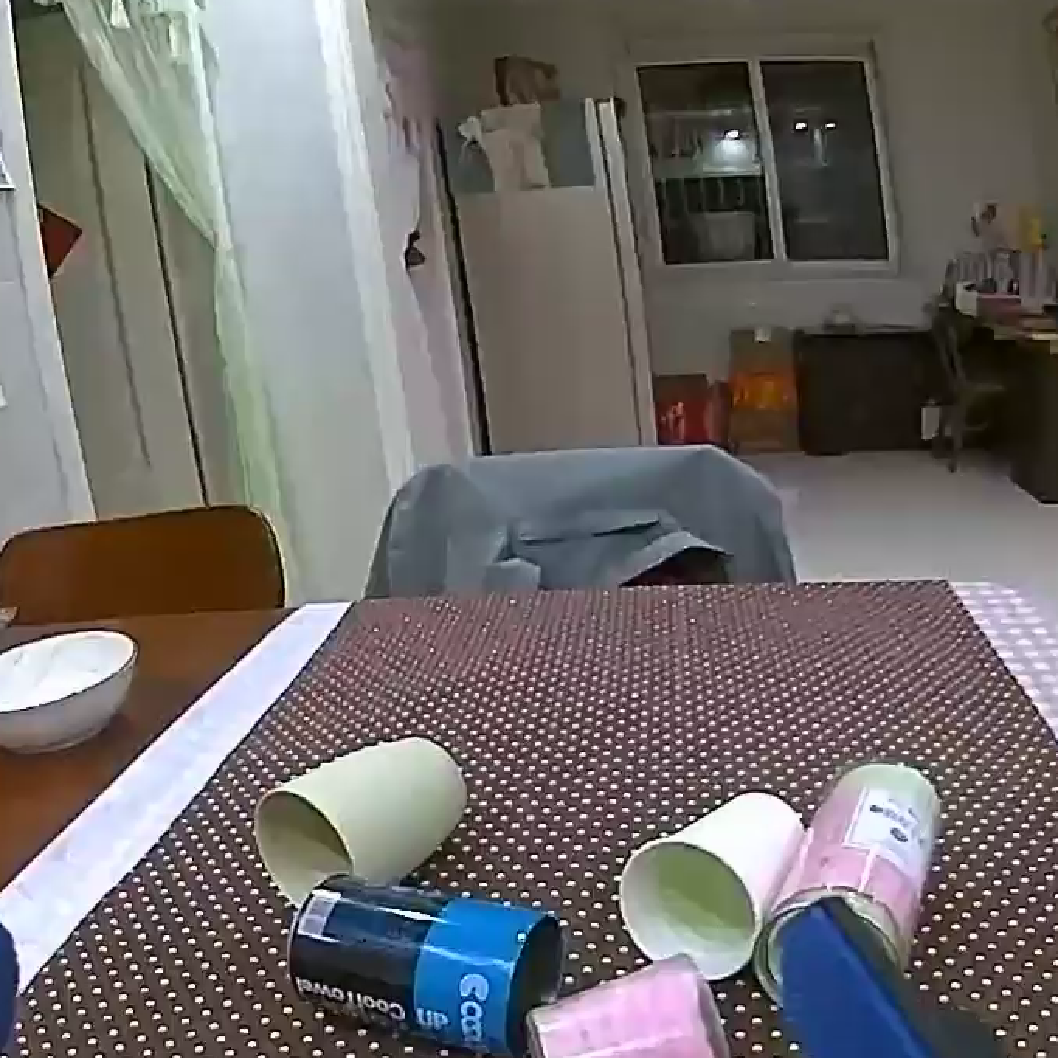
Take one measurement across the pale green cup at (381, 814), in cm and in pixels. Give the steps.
True span ≈ 12.1 cm
Edges: (262, 862), (464, 781)
Span in the image = √((464 − 262)² + (862 − 781)²) = 218 px
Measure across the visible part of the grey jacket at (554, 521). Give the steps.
True span ≈ 49.4 cm
Edges: (381, 528), (784, 512)
Span in the image = √((784 − 381)² + (528 − 512)²) = 403 px
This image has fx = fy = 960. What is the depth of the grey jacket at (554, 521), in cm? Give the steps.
Distance = focal length × true span ÷ span in the image = 960 × 49.4 ÷ 403 = 117.7 cm
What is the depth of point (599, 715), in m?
0.67
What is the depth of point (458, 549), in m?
1.16
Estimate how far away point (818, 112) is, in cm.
405.3
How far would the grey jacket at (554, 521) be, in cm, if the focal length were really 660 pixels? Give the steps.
Distance = focal length × true span ÷ span in the image = 660 × 49.4 ÷ 403 = 80.9 cm
